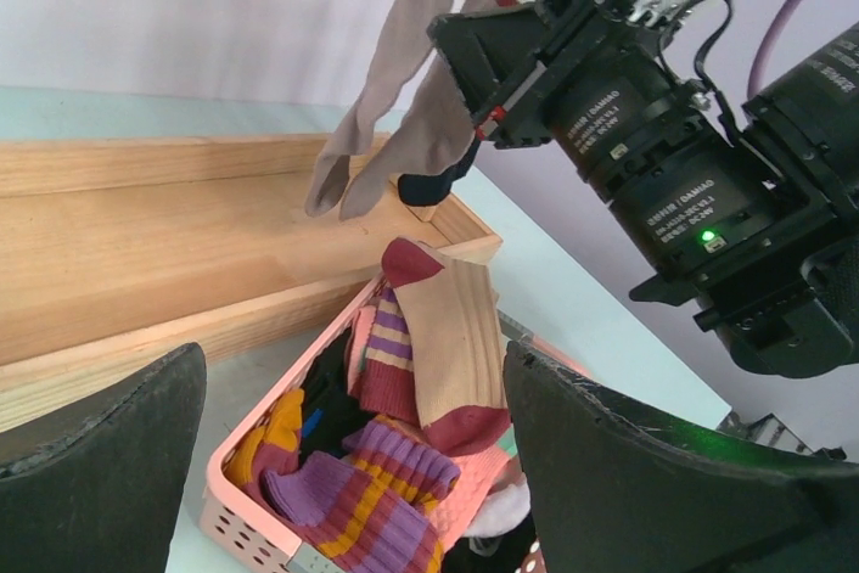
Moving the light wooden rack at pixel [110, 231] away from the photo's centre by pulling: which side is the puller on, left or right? left
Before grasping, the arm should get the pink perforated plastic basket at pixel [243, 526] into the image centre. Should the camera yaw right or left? left
